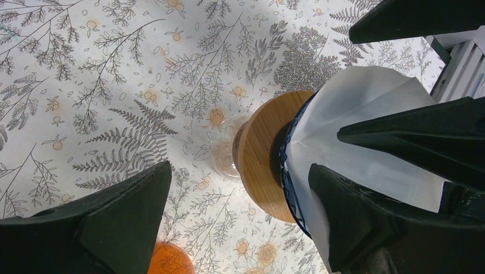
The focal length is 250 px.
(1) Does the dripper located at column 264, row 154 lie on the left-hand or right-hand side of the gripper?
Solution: right
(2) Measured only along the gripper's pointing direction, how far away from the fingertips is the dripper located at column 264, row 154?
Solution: roughly 0.022 meters
